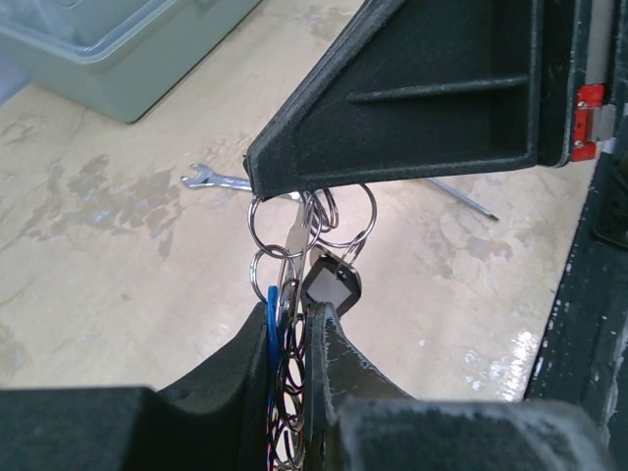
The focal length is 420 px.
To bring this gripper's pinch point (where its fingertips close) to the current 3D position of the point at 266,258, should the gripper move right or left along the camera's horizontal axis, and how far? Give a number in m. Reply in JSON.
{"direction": "left", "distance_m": 0.043}

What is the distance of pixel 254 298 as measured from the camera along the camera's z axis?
41.4 centimetres

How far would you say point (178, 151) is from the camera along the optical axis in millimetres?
512

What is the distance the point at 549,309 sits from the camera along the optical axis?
40.3 cm

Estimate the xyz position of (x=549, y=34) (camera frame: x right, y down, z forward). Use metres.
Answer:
(0.060, -0.051, 0.107)

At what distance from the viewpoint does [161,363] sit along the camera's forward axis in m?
0.39

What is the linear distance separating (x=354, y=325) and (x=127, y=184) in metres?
0.30

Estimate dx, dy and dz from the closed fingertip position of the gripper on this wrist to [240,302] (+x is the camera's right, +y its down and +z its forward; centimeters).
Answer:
(-6.6, 4.0, 26.5)

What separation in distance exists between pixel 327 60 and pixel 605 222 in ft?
1.48

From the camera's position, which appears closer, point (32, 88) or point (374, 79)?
point (374, 79)

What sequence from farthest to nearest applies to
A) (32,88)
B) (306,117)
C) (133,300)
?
(32,88), (133,300), (306,117)

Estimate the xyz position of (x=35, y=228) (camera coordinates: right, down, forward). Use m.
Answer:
(-0.303, -0.008, 0.461)

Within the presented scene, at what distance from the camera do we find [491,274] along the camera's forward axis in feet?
1.39

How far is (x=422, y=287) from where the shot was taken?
417mm

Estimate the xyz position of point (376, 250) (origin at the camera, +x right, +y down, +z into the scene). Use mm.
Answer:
(65, 16, 439)

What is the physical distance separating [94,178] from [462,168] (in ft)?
1.58

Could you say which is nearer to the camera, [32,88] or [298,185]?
[298,185]

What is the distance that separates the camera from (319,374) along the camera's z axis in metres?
0.08

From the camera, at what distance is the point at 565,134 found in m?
0.11

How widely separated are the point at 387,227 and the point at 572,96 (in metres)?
0.35

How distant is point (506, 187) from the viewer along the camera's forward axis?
476mm

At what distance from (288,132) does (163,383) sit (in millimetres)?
332

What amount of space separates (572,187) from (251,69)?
0.43 metres

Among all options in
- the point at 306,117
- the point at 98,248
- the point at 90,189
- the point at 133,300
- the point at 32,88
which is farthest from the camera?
the point at 32,88

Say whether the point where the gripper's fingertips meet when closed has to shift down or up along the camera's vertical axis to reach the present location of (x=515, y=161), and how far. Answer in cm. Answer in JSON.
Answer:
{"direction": "up", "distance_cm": 4.6}

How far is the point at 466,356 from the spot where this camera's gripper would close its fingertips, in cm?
28.9
